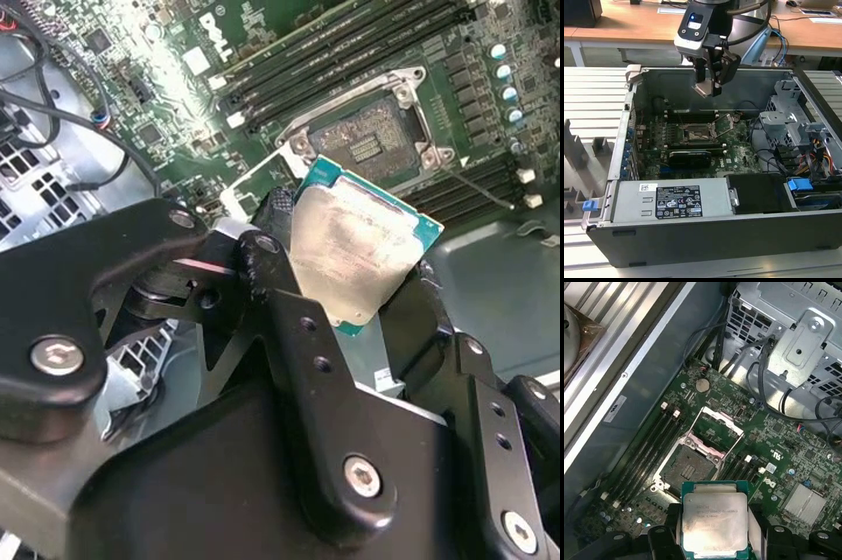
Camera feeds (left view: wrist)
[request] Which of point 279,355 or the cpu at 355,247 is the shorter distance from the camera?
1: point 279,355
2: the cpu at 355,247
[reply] 1: point 279,355
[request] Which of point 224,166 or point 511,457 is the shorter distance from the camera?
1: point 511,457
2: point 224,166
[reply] 1: point 511,457
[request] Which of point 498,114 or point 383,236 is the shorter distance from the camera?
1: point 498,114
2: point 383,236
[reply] 2: point 383,236
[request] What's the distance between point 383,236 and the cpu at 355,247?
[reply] 0.009 metres.
